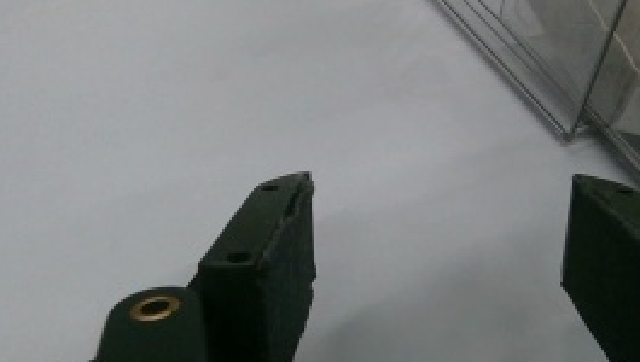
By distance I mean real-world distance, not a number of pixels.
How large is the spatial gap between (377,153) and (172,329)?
0.316ft

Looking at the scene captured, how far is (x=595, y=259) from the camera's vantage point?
7.8 centimetres

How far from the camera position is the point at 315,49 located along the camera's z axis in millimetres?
181

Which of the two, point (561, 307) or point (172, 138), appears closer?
point (561, 307)

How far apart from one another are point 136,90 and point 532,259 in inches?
5.17

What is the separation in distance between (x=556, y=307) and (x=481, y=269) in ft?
0.064

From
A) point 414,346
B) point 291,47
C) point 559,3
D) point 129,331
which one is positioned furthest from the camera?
point 291,47

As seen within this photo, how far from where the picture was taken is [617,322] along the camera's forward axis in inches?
2.85

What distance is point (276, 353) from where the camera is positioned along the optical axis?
73 mm

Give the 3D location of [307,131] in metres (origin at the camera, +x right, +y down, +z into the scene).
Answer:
(-0.003, -0.015, 0.158)

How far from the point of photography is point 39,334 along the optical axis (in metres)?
0.128

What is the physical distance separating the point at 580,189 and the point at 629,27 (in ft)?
0.193

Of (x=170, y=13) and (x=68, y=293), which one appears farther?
(x=170, y=13)

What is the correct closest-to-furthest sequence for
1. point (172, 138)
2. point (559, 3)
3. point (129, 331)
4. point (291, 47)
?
1. point (129, 331)
2. point (559, 3)
3. point (172, 138)
4. point (291, 47)

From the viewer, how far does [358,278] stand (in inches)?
4.99

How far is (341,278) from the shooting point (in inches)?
5.01

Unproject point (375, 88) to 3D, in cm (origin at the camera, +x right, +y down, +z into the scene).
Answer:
(1.8, -3.0, 16.7)

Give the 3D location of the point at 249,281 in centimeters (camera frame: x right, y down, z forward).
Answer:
(-0.9, 1.3, 6.9)

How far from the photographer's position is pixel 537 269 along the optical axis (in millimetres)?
122

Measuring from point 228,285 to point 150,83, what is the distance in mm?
125

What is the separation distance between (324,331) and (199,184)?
0.184ft

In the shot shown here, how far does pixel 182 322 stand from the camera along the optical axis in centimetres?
6.4

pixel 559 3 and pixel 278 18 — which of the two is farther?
pixel 278 18
